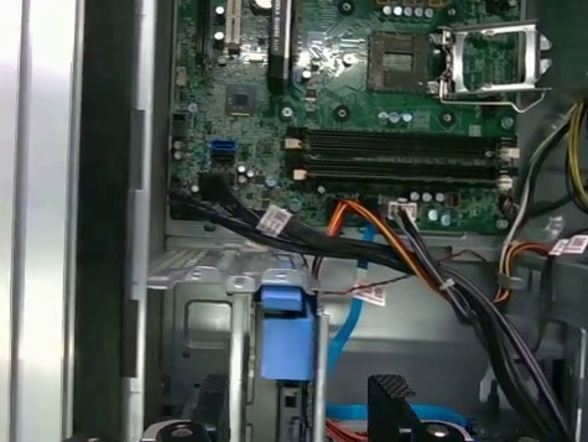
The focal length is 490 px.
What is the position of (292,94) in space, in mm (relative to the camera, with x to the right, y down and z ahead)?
(-1, -89, 344)

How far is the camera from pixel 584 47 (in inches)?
11.50

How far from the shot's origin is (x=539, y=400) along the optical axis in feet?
0.858

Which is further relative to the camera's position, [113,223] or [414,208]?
[414,208]

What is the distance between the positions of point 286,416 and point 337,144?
189mm

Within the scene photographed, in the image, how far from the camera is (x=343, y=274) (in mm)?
309

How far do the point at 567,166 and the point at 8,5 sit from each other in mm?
416

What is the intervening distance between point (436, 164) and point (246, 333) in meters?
0.200

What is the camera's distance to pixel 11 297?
0.358 meters

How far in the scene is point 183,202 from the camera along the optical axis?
1.013ft

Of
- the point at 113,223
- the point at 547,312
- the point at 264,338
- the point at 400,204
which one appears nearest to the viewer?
the point at 113,223

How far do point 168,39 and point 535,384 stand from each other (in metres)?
0.307

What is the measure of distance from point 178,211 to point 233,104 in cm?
8.3

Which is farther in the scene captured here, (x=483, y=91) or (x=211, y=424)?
(x=483, y=91)

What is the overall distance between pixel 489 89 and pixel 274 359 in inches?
9.49

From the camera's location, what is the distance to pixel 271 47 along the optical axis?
0.274 metres

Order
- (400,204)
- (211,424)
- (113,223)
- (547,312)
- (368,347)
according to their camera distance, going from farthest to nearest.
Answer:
(368,347) → (400,204) → (547,312) → (113,223) → (211,424)

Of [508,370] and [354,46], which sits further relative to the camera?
[354,46]

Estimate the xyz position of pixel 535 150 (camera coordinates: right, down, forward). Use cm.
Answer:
(17.0, -5.0, 35.2)

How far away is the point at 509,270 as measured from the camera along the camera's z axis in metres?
0.337

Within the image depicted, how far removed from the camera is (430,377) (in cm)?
37.8

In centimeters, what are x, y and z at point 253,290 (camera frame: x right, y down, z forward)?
(-1.7, 2.9, 20.8)

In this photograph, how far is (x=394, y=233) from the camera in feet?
0.993
